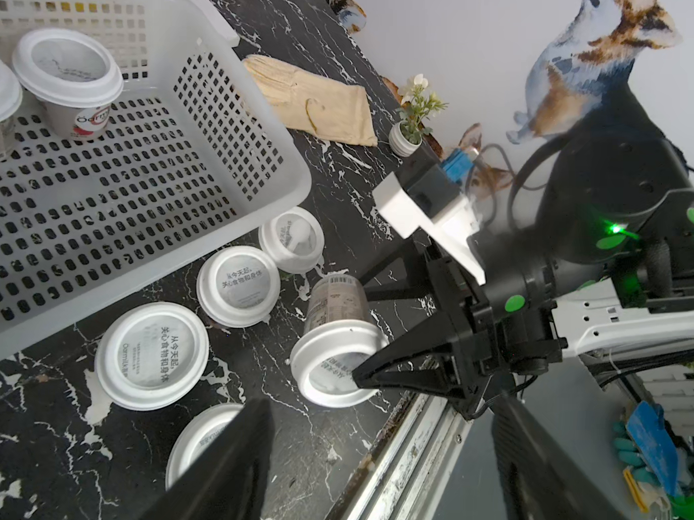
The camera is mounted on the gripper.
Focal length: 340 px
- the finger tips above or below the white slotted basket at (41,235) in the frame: below
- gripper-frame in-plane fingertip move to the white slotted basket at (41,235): left 11.7 in / down 2.0 in
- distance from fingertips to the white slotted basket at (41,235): 14.1 in
